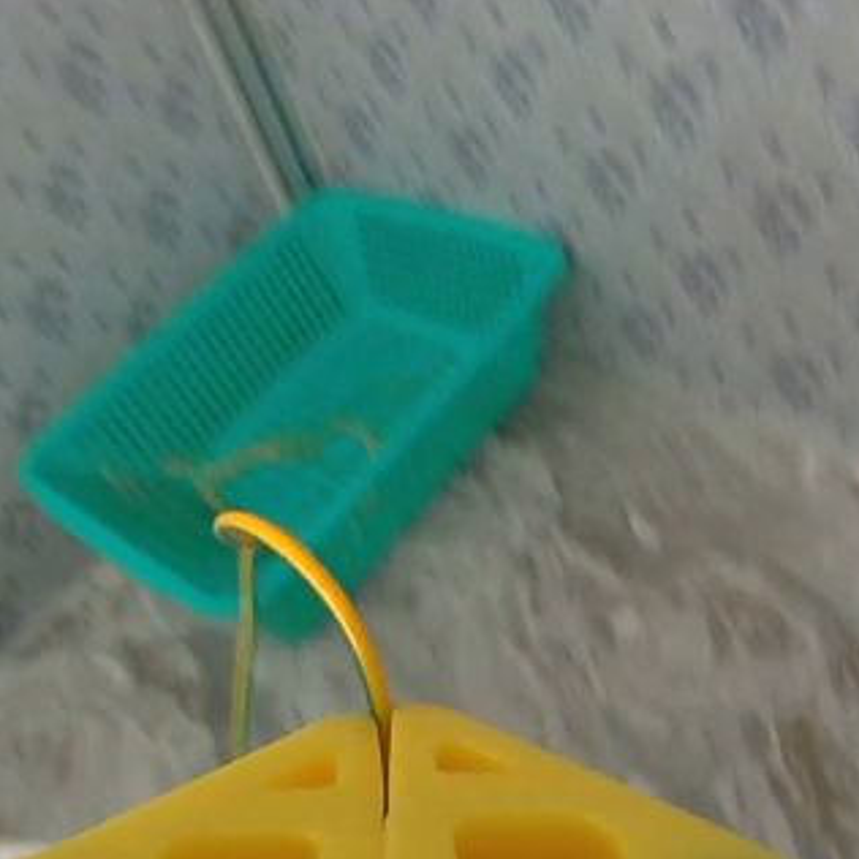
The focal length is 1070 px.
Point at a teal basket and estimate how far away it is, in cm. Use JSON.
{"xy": [316, 395], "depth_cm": 86.2}
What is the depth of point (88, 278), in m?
0.808
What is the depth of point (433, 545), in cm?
72.0
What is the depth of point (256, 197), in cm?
89.9
